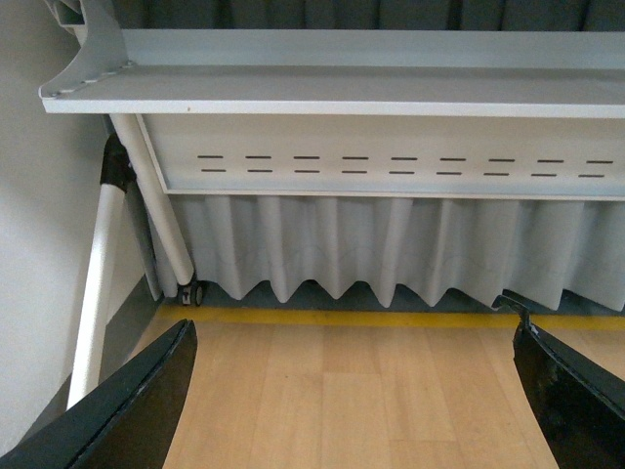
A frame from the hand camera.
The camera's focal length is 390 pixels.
> Give me the range from the camera to point (420,189). Tell me briefly.
Depth: 74.3 centimeters.
> How far is point (184,189) from where the picture was taken? Tell me briefly.
The camera is 73.8 centimeters from point (184,189).
> What's the z-distance of point (555,409) from the camera? Tell me briefly.
Estimated at 8.3 centimeters.
> How far away from the viewer does point (103,250) sit? Tell me briefly.
Somewhere near 56.5 centimeters.
> For this image, determine the depth of point (233,294). Tell me briefly.
90.3 centimeters, roughly.
> What's the distance from my viewpoint to point (547,298)? Tell me briefly.
About 82.3 centimeters.
